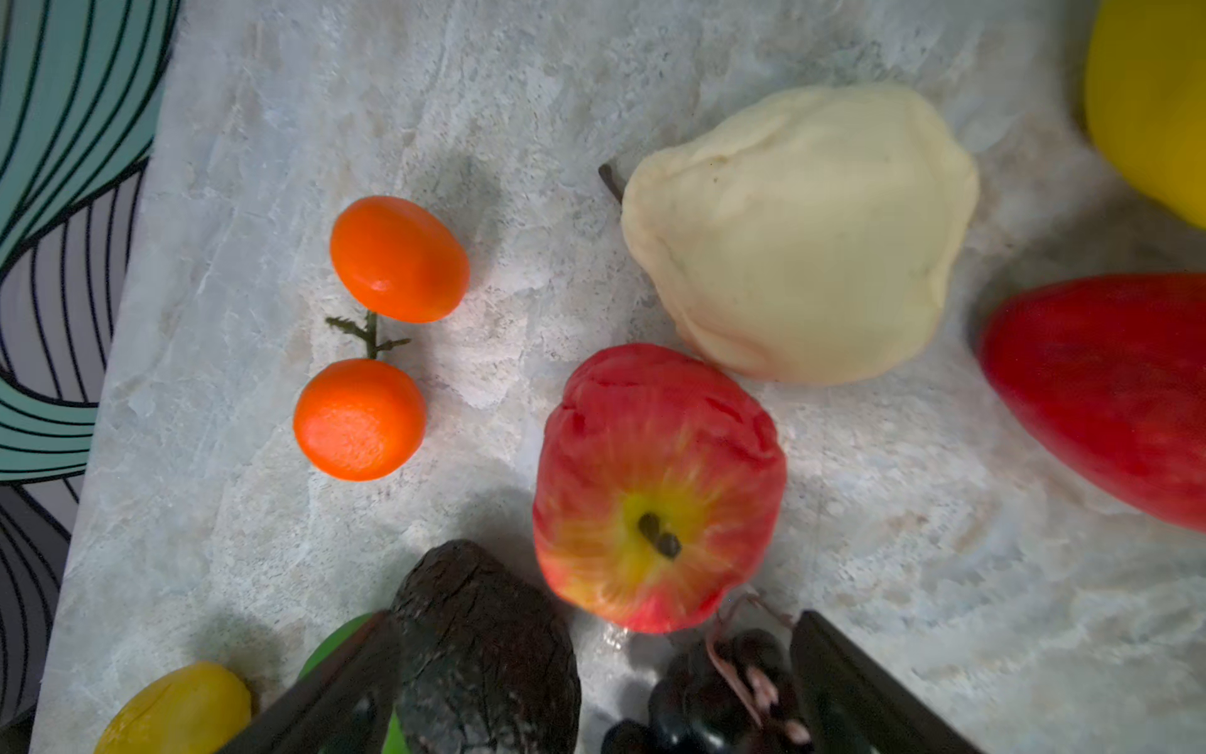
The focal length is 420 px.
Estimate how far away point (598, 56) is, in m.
0.152
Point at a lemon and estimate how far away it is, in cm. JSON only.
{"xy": [190, 710], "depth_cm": 18.1}
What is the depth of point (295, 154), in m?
0.182
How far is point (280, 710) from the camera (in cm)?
6.4
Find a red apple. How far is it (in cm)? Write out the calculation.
Position in the image: (663, 464)
Edge pixels: (543, 448), (770, 535)
Apparent size = √((770 - 543)² + (535 - 448)²) = 243 px
True size ≈ 5.6 cm
Depth = focal length · true size / apparent size = 420 · 5.6 / 243 = 9.7 cm
